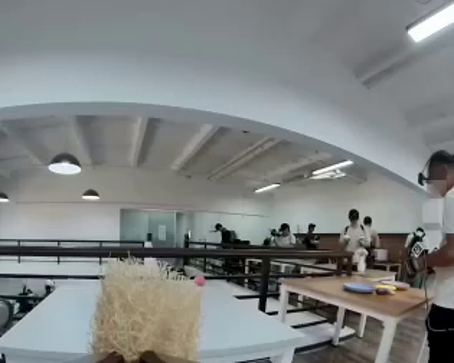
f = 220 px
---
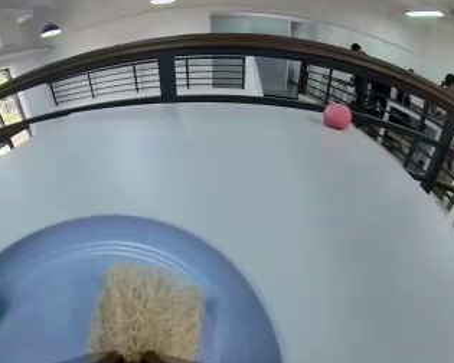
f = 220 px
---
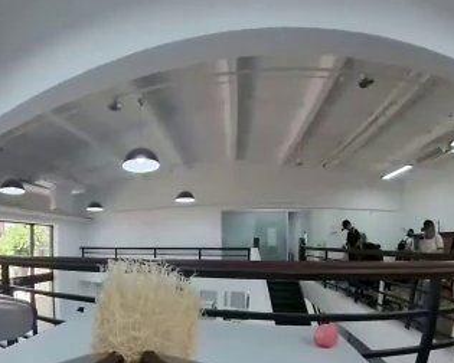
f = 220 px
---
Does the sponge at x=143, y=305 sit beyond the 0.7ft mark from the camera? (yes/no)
no
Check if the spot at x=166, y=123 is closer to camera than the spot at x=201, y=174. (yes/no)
yes
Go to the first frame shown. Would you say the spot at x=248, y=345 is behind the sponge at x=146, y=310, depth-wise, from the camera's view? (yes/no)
yes
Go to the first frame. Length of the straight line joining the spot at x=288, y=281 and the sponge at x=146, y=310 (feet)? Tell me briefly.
They're about 7ft apart.
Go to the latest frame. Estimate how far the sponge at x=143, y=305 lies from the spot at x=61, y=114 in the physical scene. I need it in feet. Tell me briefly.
Estimated: 14ft.
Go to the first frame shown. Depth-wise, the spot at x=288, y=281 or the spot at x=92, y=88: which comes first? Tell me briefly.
Should be the spot at x=92, y=88.
